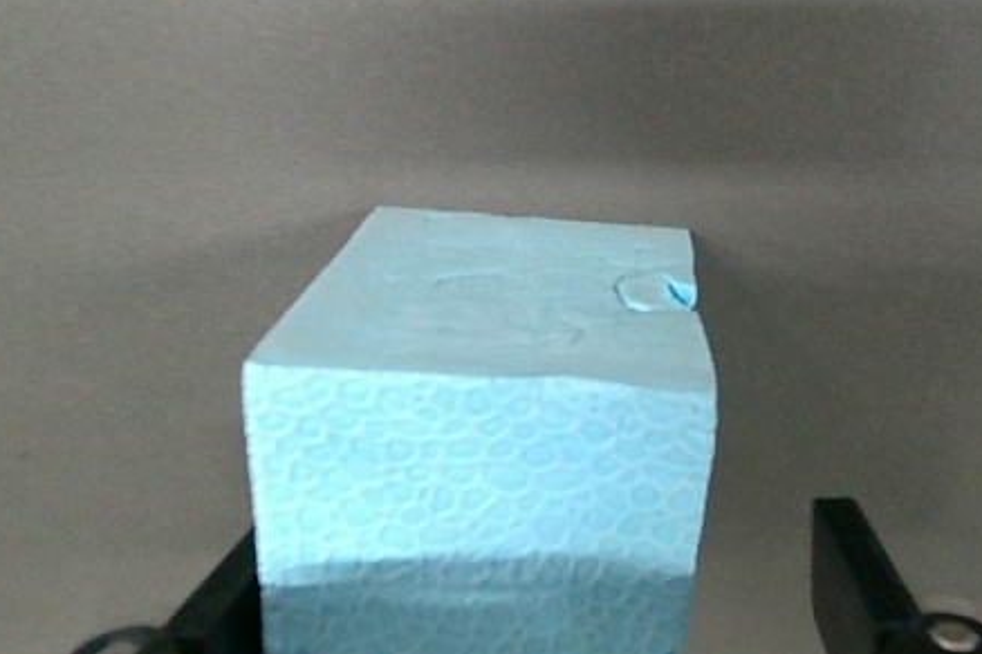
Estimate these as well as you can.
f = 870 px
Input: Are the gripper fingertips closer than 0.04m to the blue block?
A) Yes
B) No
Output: B
